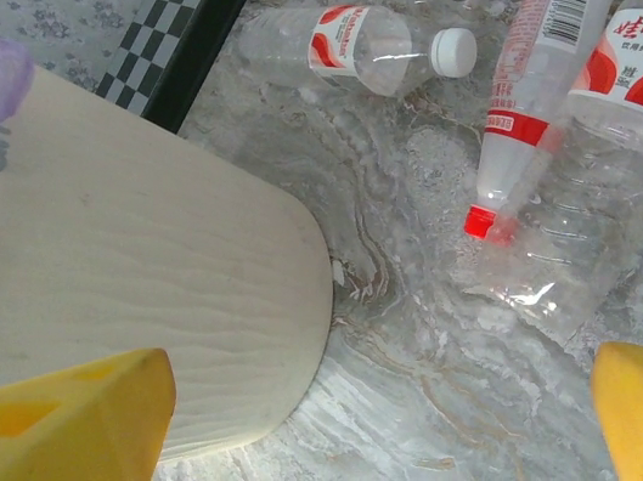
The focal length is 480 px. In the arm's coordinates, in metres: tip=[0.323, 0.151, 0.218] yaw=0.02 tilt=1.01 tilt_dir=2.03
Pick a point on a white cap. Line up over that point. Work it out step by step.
White cap: at (453, 46)
Where the gripper would land: (602, 387)
Offset right in the picture: about -0.040 m
Offset up in the picture: about 0.206 m
Picture right, in the arm's axes = (cos(yaw), sin(yaw)) = (cos(0.02), sin(0.02)) = (1.000, 0.020)
Picture up, in the arm's axes = (-sin(yaw), cos(yaw)) = (-0.020, 1.000)
Move = offset right * picture right + offset up * picture up = -0.040 * (1.000, 0.020) + 0.206 * (-0.020, 1.000) = (-0.044, 0.205) m
New position = tip + move = (0.323, 0.151) + (-0.044, 0.205) = (0.279, 0.356) m
Distance to move = sqrt((-0.044)^2 + 0.205^2) = 0.210 m
Lined up already (within 0.02 m)? 0.210 >= 0.02, so no
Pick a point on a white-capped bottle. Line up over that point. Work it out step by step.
White-capped bottle: at (359, 49)
Where the gripper would land: (602, 387)
Offset right in the picture: about -0.104 m
Offset up in the picture: about 0.226 m
Picture right, in the arm's axes = (cos(yaw), sin(yaw)) = (cos(0.02), sin(0.02)) = (1.000, 0.020)
Picture up, in the arm's axes = (-sin(yaw), cos(yaw)) = (-0.020, 1.000)
Move = offset right * picture right + offset up * picture up = -0.104 * (1.000, 0.020) + 0.226 * (-0.020, 1.000) = (-0.109, 0.224) m
New position = tip + move = (0.323, 0.151) + (-0.109, 0.224) = (0.214, 0.375) m
Distance to move = sqrt((-0.109)^2 + 0.224^2) = 0.249 m
Lined up already (within 0.02 m)? 0.249 >= 0.02, so no
